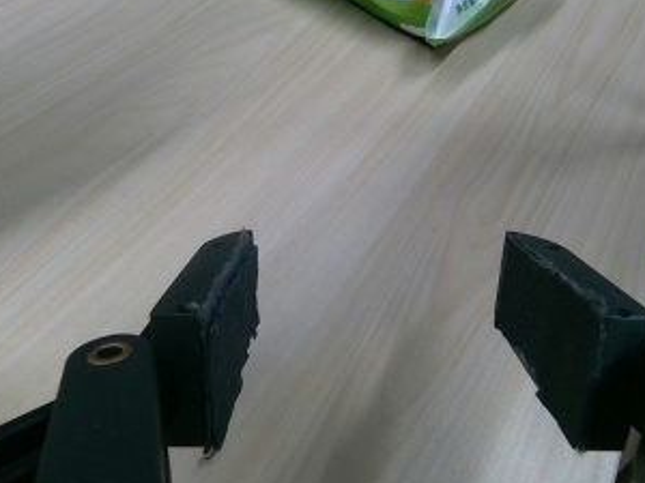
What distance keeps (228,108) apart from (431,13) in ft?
0.398

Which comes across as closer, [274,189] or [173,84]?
[274,189]

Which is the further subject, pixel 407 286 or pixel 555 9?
pixel 555 9

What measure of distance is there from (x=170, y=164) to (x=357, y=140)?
0.090 metres

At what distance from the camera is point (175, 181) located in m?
0.211

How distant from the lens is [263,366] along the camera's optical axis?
0.161m

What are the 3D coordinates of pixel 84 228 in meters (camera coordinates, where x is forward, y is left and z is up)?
(0.195, 0.099, 0.005)

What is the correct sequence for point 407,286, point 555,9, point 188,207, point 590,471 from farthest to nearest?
1. point 555,9
2. point 188,207
3. point 407,286
4. point 590,471

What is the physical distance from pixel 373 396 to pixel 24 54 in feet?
0.893

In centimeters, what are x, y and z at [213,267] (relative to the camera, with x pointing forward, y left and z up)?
(8.6, 2.0, -0.5)

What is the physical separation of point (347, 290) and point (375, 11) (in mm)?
191

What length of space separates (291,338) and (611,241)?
140 millimetres

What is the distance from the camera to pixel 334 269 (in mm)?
184

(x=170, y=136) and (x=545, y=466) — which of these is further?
(x=170, y=136)

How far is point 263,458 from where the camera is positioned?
0.470ft

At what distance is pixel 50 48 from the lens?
0.273 metres

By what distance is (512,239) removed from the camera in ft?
0.322

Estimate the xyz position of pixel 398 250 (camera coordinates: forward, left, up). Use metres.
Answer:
(0.189, -0.031, -0.004)

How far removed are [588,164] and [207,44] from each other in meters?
0.220

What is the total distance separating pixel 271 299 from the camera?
17.6 cm

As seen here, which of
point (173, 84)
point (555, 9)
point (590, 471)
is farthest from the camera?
point (555, 9)

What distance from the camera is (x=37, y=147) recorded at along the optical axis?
224 millimetres

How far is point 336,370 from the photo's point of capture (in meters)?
0.159
